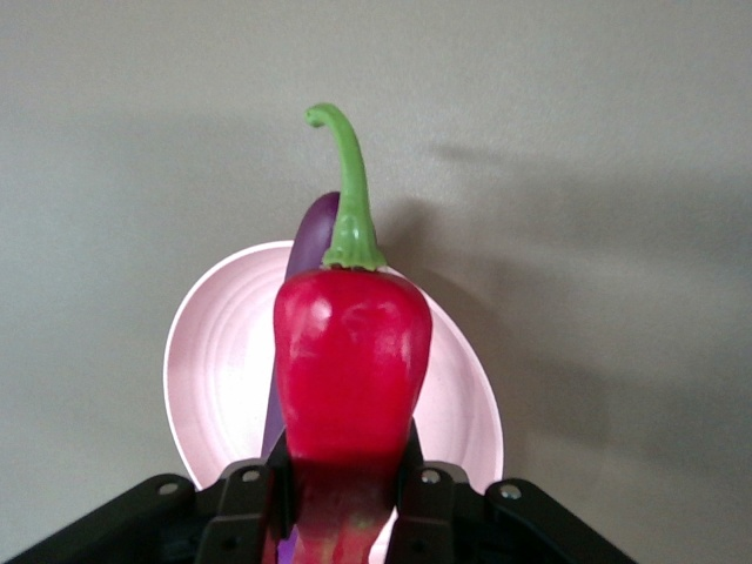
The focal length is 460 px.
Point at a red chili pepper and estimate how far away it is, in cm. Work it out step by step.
Pixel: (350, 322)
Opposite edges: (275, 334), (430, 334)
Span in the image = 430 - 275 = 155 px
Real span ≈ 3.9 cm
Depth = focal length × real span / span in the image = 460 × 3.9 / 155 = 11.6 cm
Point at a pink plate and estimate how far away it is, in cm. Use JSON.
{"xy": [220, 341], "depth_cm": 26.9}
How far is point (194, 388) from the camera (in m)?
0.276
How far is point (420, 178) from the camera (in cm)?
22.0
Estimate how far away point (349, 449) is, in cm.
11.8
